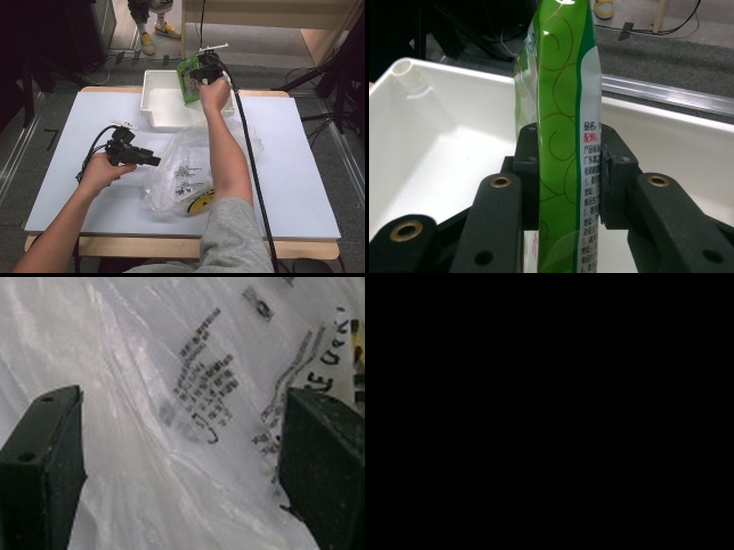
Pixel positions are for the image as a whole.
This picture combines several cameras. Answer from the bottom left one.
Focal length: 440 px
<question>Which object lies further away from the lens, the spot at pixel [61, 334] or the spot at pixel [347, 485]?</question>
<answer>the spot at pixel [61, 334]</answer>
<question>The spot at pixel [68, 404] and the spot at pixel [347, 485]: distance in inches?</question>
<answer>roughly 2.2 in</answer>
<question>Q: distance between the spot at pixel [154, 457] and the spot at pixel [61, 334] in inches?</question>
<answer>roughly 2.4 in</answer>
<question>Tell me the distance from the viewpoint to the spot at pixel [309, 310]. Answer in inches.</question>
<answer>roughly 10.8 in</answer>
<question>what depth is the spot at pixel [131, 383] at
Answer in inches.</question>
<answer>roughly 7.2 in</answer>
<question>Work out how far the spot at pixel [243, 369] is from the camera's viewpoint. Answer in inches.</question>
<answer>roughly 8.9 in</answer>
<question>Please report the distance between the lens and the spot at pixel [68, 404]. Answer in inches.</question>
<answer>roughly 3.7 in</answer>
